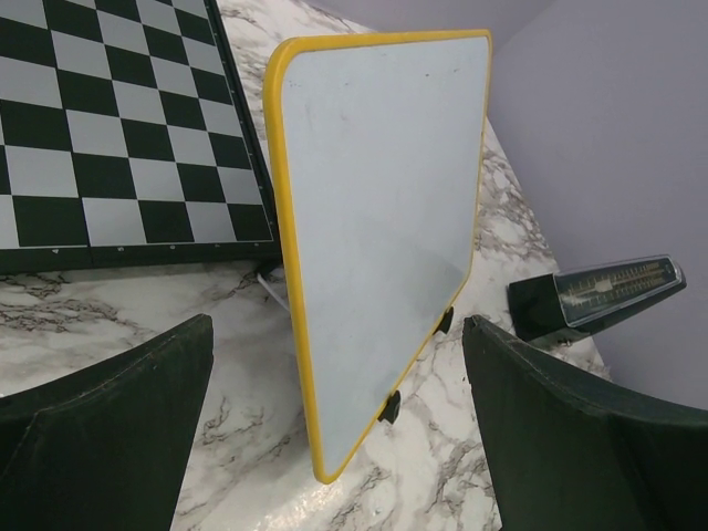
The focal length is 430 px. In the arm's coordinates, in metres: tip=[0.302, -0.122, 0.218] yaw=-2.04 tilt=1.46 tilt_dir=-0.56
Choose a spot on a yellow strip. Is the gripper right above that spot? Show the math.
Yellow strip: at (291, 47)
Where the gripper would land: (160, 428)
Offset right in the image ≈ -0.037 m, after correcting for the viewing angle (in raw pixels, the point is right of the landing spot)
Offset up in the image ≈ 0.109 m
Image right, in the arm's axes = (cos(yaw), sin(yaw)) = (cos(-2.04), sin(-2.04)) = (-0.452, -0.892)
Image up, in the arm's axes = (-sin(yaw), cos(yaw)) = (0.892, -0.452)
Move = offset right × image right + offset up × image up = -0.037 × (-0.452, -0.892) + 0.109 × (0.892, -0.452) = (0.114, -0.016) m
Goal = tip + move = (0.302, -0.122) + (0.114, -0.016) = (0.416, -0.138) m
Distance to move = √(0.114² + (-0.016)²) = 0.115 m
Lined up (within 0.02 m)? 0.115 ≥ 0.02, so no
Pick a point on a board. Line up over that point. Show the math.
Board: at (374, 116)
Where the gripper would land: (160, 428)
Offset right in the image ≈ 0.031 m
Offset up in the image ≈ 0.146 m
Image right, in the arm's axes = (cos(yaw), sin(yaw)) = (cos(-2.04), sin(-2.04)) = (-0.452, -0.892)
Image up, in the arm's axes = (-sin(yaw), cos(yaw)) = (0.892, -0.452)
Move = offset right × image right + offset up × image up = 0.031 × (-0.452, -0.892) + 0.146 × (0.892, -0.452) = (0.116, -0.094) m
Goal = tip + move = (0.302, -0.122) + (0.116, -0.094) = (0.418, -0.216) m
Distance to move = √(0.116² + (-0.094)²) = 0.149 m
Lined up already (within 0.02 m)? 0.149 ≥ 0.02, so no
